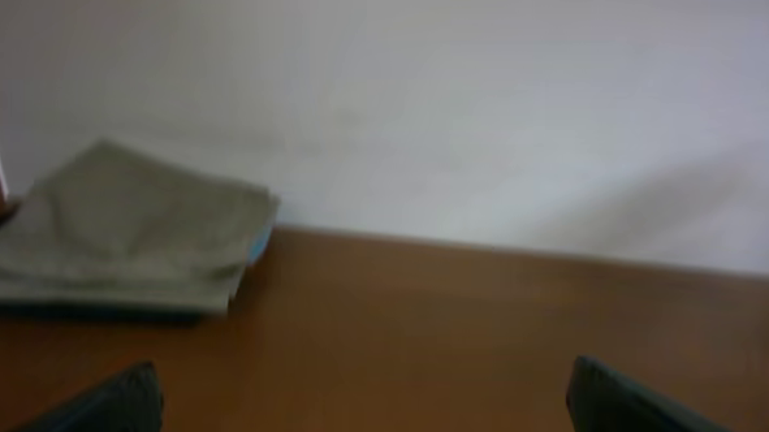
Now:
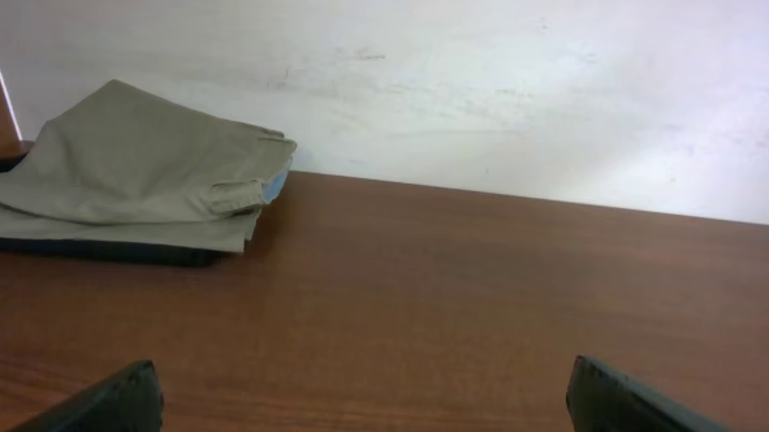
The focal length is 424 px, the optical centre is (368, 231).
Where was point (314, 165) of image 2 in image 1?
[298, 220]
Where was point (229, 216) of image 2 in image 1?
[213, 274]
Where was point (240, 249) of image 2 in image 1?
[224, 307]
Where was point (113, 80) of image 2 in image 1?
[104, 139]
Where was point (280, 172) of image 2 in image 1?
[264, 230]
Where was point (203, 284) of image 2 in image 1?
[187, 343]
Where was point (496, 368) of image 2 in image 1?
[476, 423]
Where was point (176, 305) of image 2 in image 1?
[159, 365]
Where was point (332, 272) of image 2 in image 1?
[315, 328]
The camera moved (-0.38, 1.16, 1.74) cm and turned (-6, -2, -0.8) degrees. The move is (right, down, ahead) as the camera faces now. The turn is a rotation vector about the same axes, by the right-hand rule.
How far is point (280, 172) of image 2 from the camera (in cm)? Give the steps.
Match in image 1: (264, 230)
Lens distortion: small
Corrected for the turn = (264, 230) rotated by (6, 2, 0.8) degrees = (279, 184)
Shift in y = 184 − 172 = 12 px
Pixels from centre = 184 − 231 = -47 px
Depth = (focal length × move down − pixels from centre × move ahead) / shift = (424 × 1.16 − (-47) × 1.74) / 12 = (491.84 − (-81.78)) / 12 = 573.62 / 12 = 47.8 cm
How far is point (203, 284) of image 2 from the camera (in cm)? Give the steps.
Match in image 1: (187, 343)
Lens distortion: small
Corrected for the turn = (187, 343) rotated by (6, 2, 0.8) degrees = (207, 293)
Shift in y = 293 − 284 = 9 px, too small to triangulate
Depth by eye ≈ 38.6 cm
